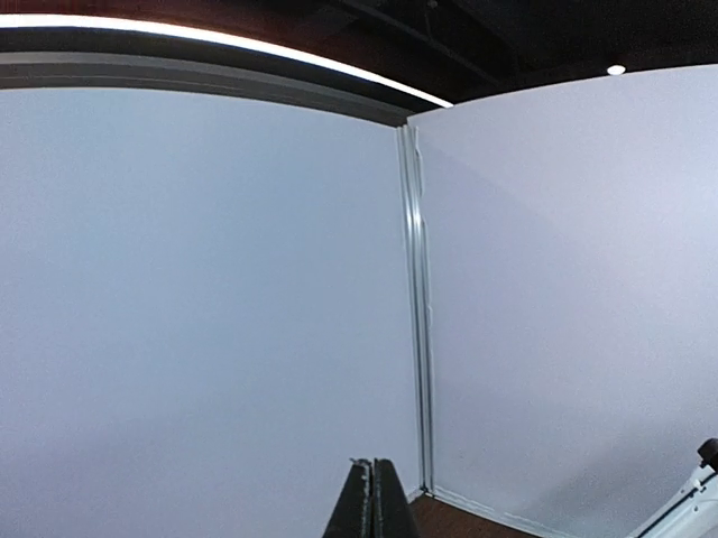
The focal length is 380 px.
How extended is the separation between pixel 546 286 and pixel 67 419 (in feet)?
2.750

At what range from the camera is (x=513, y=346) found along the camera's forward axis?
2.441 feet

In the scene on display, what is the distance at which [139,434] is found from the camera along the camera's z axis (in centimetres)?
46.0

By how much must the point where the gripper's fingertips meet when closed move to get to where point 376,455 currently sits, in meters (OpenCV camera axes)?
(0.017, 0.354, 0.722)

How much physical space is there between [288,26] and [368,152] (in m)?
2.259

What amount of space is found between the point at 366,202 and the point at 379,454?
0.574 meters

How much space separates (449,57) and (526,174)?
2.800 m

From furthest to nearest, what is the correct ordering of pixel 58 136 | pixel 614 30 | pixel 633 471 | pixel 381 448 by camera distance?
1. pixel 614 30
2. pixel 381 448
3. pixel 633 471
4. pixel 58 136

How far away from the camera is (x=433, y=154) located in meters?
0.825

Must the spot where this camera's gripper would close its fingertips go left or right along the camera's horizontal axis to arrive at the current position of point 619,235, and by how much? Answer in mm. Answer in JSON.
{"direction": "right", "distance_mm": 445}

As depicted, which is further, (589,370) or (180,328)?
(589,370)

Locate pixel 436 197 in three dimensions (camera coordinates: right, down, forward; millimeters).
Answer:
(156, -188, 837)

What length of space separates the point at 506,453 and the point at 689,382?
17.22 inches

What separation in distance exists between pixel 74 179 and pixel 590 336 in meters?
0.884

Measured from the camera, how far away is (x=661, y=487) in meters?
0.515

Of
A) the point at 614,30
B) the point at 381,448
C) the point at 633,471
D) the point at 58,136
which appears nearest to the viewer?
the point at 58,136

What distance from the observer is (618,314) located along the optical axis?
58.1 centimetres

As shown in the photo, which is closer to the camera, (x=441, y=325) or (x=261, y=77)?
(x=441, y=325)

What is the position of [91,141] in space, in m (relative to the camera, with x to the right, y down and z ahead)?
(-0.387, -0.193, 0.406)

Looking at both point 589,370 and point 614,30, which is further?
point 614,30

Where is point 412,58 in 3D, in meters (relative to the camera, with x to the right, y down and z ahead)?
(0.404, -2.044, 3.068)

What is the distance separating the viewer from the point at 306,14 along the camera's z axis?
7.296 feet

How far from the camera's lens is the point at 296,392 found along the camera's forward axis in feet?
2.180

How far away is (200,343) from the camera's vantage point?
53.7cm

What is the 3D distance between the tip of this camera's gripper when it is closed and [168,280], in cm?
50.7

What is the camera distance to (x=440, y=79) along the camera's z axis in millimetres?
3445

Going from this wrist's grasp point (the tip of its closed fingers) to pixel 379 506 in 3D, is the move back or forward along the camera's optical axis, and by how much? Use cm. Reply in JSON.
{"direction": "back", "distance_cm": 2.2}
